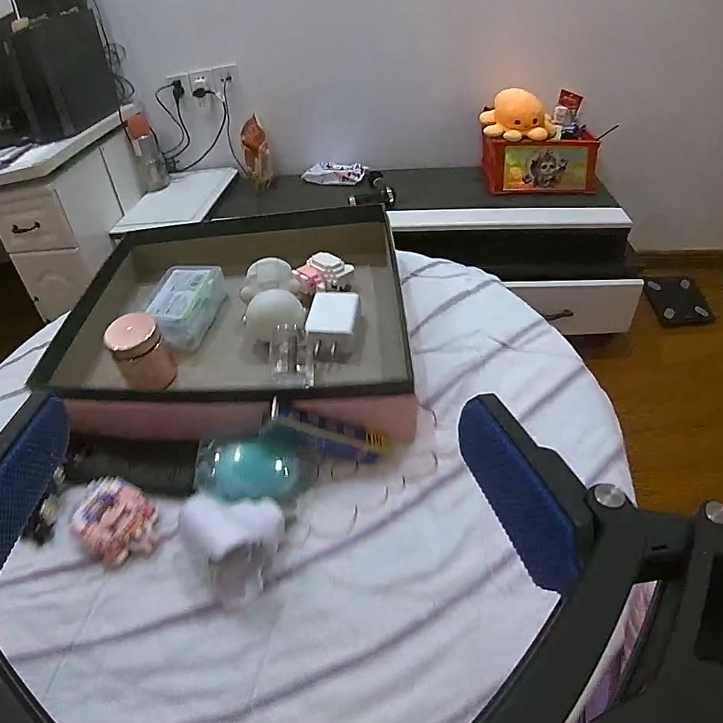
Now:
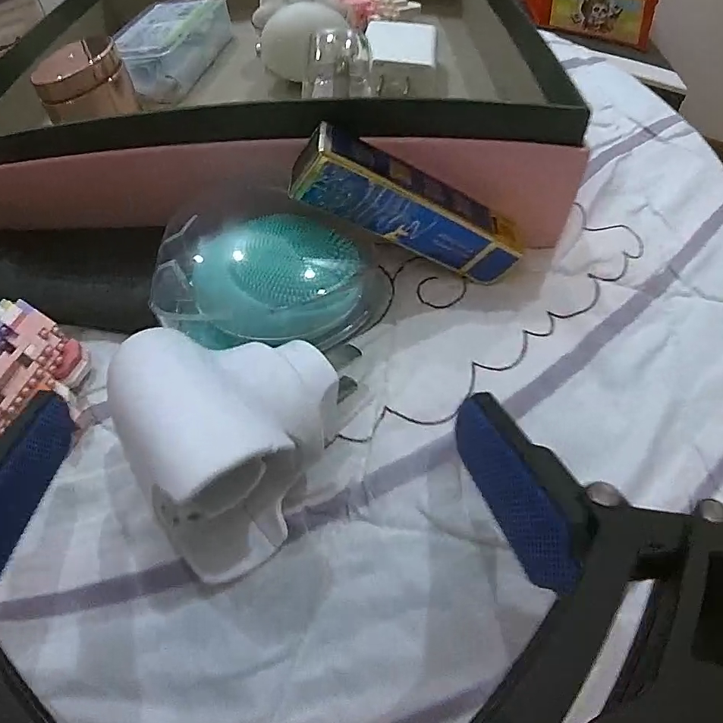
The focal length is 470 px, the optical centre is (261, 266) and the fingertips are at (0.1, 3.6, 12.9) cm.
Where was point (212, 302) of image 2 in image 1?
[224, 483]
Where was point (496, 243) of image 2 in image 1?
[369, 448]
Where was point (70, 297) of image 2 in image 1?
[144, 477]
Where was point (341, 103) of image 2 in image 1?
[285, 390]
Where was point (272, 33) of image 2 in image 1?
[252, 316]
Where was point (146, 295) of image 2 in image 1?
[189, 479]
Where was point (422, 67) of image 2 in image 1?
[344, 334]
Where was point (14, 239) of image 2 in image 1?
[103, 442]
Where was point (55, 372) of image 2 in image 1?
[143, 516]
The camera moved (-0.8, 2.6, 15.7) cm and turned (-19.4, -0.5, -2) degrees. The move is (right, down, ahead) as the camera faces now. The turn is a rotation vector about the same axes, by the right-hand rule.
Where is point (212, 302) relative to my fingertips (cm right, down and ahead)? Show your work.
Match in image 1: (224, 483)
Lens distortion: too large to triangulate
Depth by eye ≈ 13.9 cm
Right of the camera = (x − centre x) × depth / focal length = (212 − 261) × 13.9 / 470 = -1.4 cm
Down from the camera = (y − centre y) × depth / focal length = (302 − 266) × 13.9 / 470 = 1.1 cm
From the fingertips = (right, down, depth) − fingertips = (-1.4, 1.1, 13.9) − (0.1, 3.6, 12.9) = (-1.5, -2.5, 1.0) cm
Between the fingers? no
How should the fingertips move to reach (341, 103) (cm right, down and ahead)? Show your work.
Match in image 1: (285, 390)
Lens distortion: too large to triangulate
Depth by eye ≈ 12.8 cm
Right of the camera ≈ 2.3 cm
Down from the camera ≈ -4.7 cm
From the fingertips = (right, down, depth) − fingertips = (2.3, -4.7, 12.8) − (0.1, 3.6, 12.9) = (2.2, -8.3, -0.1) cm
Between the fingers? no
